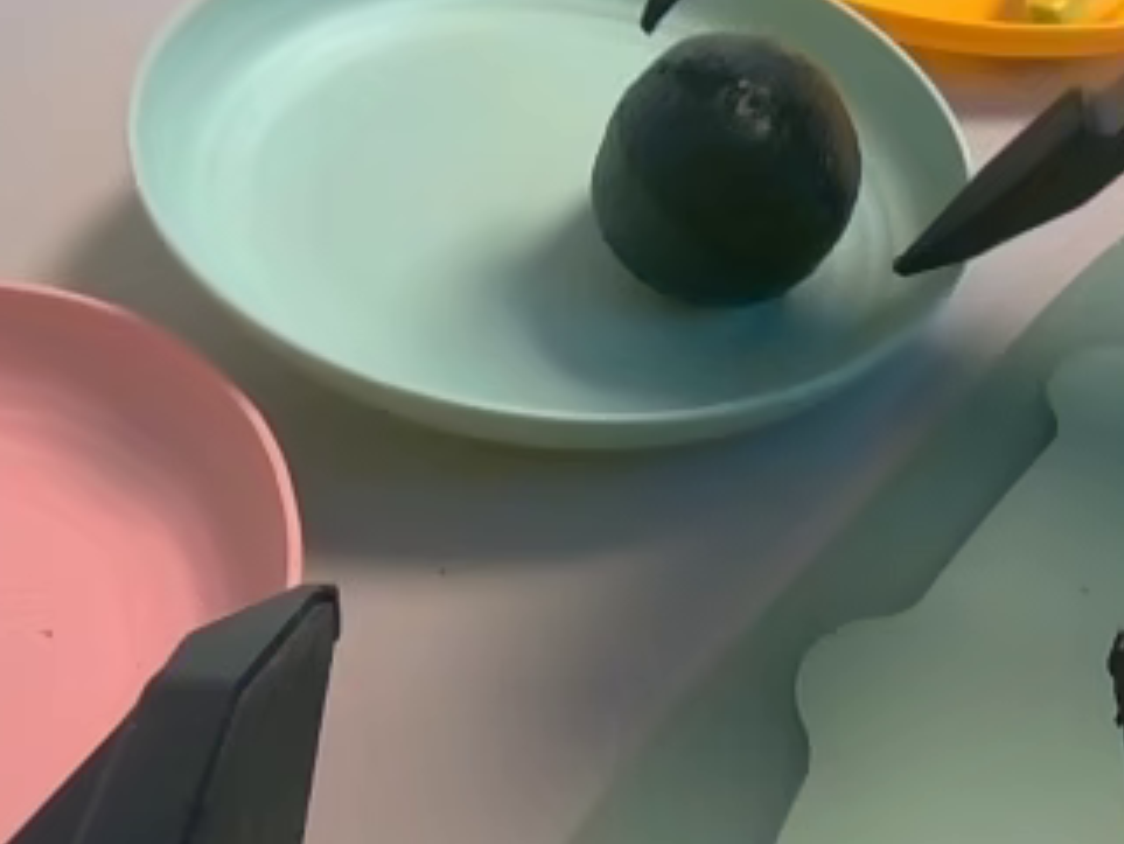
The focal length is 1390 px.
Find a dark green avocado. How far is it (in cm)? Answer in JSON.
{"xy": [726, 183], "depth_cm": 29.6}
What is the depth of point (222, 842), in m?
0.09
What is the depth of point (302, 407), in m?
0.31
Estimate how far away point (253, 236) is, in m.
0.34
